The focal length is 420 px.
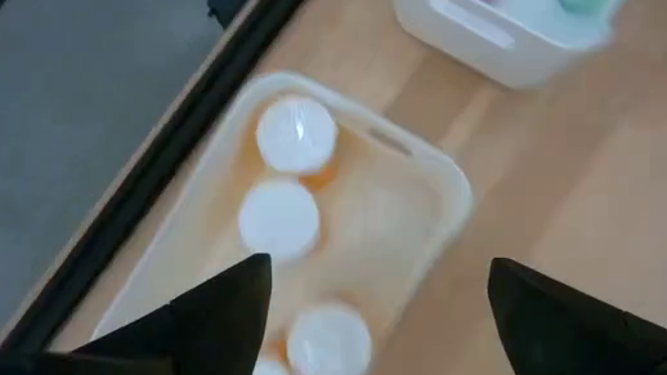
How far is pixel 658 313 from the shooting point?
0.261 m

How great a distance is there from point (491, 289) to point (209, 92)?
0.259 meters

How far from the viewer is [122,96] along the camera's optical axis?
3.128 feet

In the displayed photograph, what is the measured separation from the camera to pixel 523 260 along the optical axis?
0.901 ft

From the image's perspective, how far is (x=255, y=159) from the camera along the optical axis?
27.2cm

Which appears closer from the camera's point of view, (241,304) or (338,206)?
(241,304)

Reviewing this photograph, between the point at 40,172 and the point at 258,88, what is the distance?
0.937 meters

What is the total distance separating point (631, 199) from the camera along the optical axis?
0.902 feet

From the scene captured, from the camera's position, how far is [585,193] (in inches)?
10.95

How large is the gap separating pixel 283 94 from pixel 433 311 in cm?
16.9

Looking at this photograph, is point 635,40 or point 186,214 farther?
point 635,40

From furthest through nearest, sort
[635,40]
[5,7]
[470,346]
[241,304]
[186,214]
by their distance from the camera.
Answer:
1. [5,7]
2. [635,40]
3. [470,346]
4. [186,214]
5. [241,304]

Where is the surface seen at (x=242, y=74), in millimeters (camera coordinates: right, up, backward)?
(-66, 82, -309)

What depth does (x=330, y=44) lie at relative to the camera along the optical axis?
31.1cm

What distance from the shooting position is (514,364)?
9.1cm

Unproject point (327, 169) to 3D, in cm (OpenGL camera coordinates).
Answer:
(-0.3, 1.1, -25.1)

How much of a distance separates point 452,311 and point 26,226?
3.249ft

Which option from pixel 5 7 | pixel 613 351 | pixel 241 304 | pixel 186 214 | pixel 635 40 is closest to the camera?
pixel 613 351

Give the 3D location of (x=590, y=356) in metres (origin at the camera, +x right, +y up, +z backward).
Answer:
(0.042, -0.028, -0.066)

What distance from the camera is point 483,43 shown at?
0.847ft

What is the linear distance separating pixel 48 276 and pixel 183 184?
114 millimetres

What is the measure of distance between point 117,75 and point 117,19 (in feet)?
0.447

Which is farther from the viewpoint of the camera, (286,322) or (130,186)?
(130,186)
